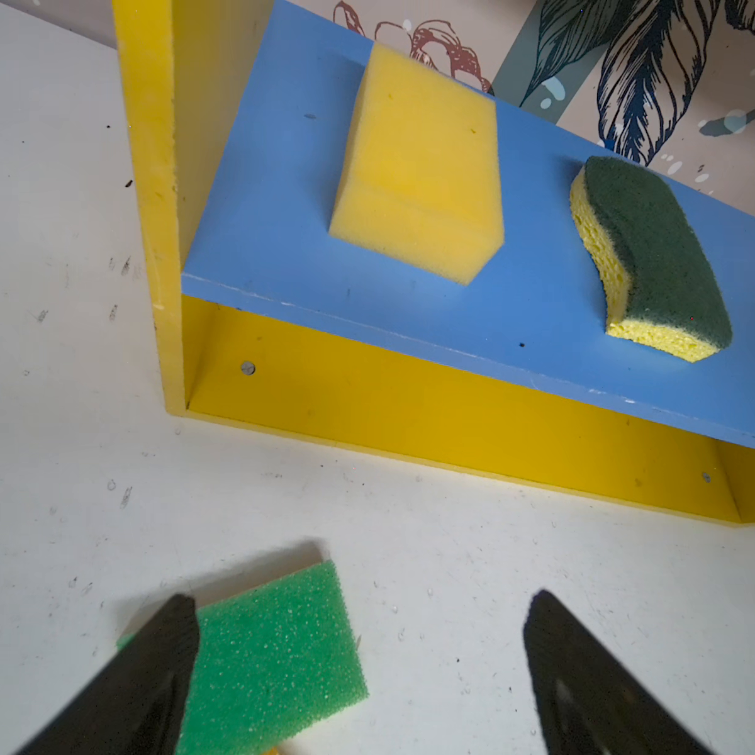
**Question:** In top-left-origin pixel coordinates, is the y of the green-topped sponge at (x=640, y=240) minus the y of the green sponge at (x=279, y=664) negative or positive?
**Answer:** negative

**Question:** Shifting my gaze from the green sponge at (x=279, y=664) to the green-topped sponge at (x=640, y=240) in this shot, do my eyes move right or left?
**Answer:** right

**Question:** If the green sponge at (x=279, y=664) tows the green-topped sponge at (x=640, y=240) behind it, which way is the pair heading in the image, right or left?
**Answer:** left

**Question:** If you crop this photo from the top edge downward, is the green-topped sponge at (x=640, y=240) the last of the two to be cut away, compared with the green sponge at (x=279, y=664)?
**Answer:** no

